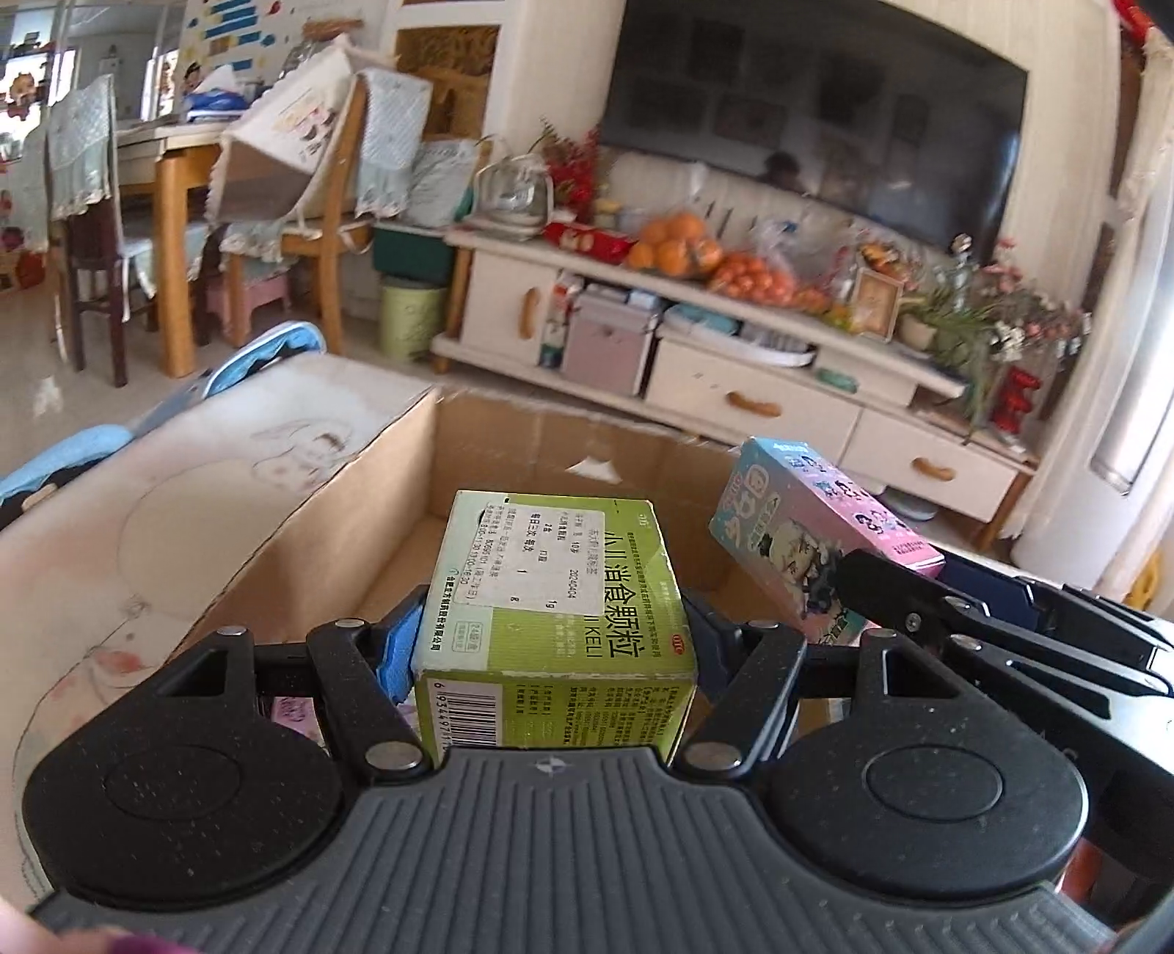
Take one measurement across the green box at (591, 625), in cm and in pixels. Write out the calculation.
Physical span ≈ 6.0 cm
Edges: (421, 624), (687, 627)
Span in pixels = √((687 − 421)² + (627 − 624)²) = 266 px
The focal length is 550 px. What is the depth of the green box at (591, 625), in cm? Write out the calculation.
Distance = focal length × physical span ÷ span in pixels = 550 × 6.0 ÷ 266 = 12.4 cm
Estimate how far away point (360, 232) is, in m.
1.394
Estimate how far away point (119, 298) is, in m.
1.060
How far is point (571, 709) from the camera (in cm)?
11.1
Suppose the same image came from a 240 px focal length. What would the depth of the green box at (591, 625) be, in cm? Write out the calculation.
Distance = focal length × physical span ÷ span in pixels = 240 × 6.0 ÷ 266 = 5.4 cm
